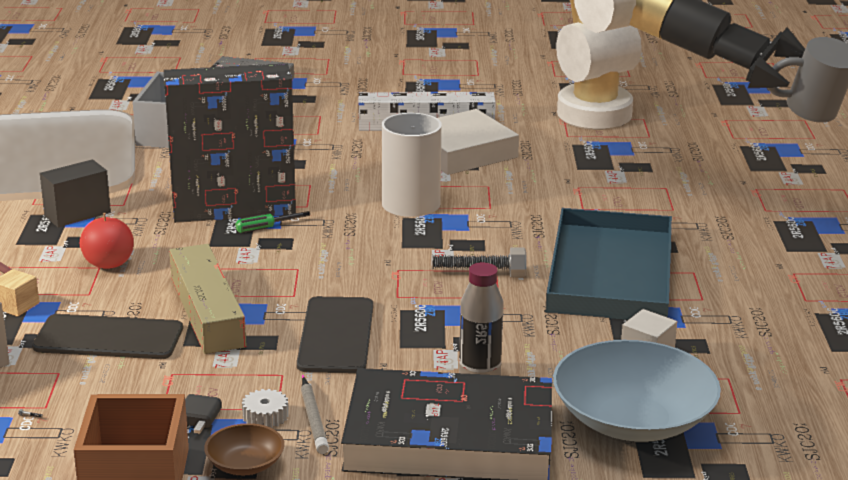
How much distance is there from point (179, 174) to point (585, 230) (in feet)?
1.72

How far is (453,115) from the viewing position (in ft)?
7.42

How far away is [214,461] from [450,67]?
115.3cm

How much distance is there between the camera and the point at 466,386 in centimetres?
162.1

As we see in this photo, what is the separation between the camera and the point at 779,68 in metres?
1.93

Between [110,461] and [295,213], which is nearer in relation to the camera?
[110,461]

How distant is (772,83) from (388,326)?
1.864 feet

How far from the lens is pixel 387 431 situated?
1.55 m

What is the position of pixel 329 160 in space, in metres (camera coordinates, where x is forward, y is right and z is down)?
(2.203, -0.133, -0.112)

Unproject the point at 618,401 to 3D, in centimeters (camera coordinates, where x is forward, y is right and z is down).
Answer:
(165.3, 20.5, 17.0)

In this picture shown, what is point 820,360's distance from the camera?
68.46 inches

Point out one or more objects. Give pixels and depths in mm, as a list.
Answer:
- box [475, 142]: 2176 mm
- tray [610, 264]: 1929 mm

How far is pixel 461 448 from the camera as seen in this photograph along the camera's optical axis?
152.1 cm

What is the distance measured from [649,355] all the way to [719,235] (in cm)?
37.7

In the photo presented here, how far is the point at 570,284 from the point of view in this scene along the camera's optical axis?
1.88 m

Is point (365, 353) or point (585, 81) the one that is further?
point (585, 81)

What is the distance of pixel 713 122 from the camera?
7.678 feet

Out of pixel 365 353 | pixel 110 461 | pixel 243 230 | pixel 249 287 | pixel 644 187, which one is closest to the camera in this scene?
pixel 110 461
